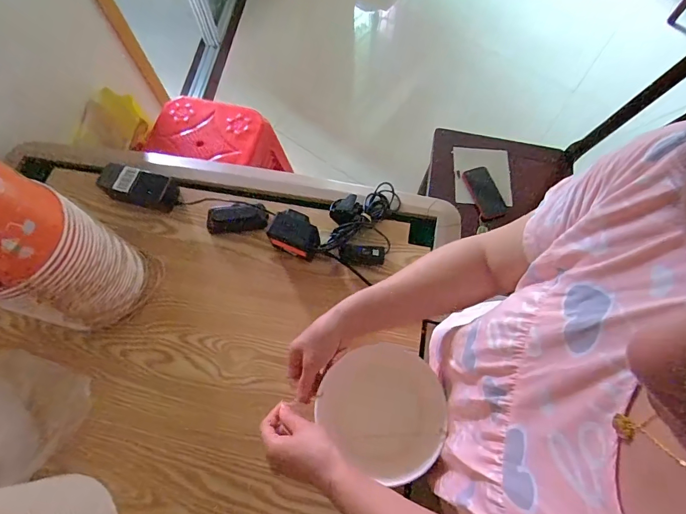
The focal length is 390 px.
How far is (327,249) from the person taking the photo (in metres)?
0.675

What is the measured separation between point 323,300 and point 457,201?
2.041ft

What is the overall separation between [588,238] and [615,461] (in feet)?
0.484

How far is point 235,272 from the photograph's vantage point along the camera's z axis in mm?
700

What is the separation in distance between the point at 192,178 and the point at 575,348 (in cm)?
71.2

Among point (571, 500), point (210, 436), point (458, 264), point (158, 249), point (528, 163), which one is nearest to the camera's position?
point (571, 500)

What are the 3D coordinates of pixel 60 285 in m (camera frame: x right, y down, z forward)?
(-0.366, 0.038, 0.512)

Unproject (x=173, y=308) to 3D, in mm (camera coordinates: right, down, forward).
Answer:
(-292, 90, 678)

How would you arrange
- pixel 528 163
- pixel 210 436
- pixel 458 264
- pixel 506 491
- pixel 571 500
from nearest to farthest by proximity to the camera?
pixel 571 500 → pixel 506 491 → pixel 458 264 → pixel 210 436 → pixel 528 163

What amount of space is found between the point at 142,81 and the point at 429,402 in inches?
53.26

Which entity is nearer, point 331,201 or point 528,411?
point 528,411

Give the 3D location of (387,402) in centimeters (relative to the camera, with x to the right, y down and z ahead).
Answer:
(6.6, 21.4, 57.5)

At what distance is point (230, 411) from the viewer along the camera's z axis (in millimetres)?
610

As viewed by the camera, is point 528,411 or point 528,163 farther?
point 528,163

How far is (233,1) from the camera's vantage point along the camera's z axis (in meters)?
2.306

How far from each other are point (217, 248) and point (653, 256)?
2.081ft

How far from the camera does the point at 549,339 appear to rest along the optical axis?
30.1 cm

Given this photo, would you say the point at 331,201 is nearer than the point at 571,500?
No

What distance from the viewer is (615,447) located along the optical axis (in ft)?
0.783

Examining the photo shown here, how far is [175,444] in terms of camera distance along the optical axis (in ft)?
1.949

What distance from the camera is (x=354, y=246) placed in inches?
26.82

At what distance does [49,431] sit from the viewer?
1.921ft

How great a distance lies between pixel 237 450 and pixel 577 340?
19.99 inches
